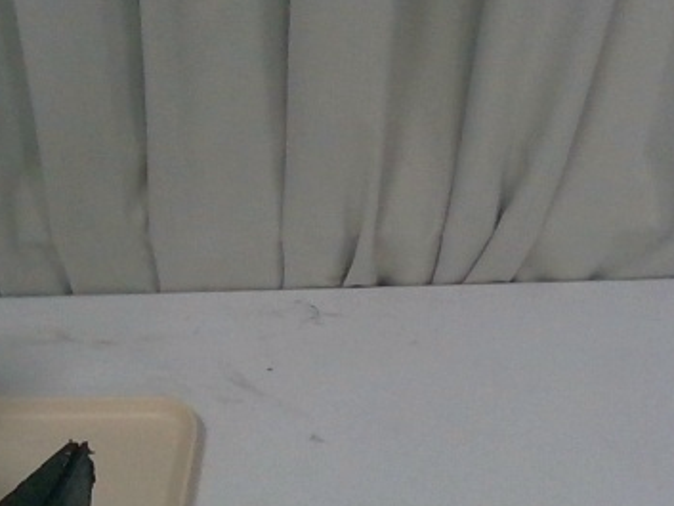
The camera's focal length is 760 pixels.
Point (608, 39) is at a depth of 20 in.
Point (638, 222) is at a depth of 24 in.
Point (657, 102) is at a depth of 22 in.
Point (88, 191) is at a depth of 21 in.
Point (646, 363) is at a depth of 22 in.
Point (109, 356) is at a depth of 21 in.
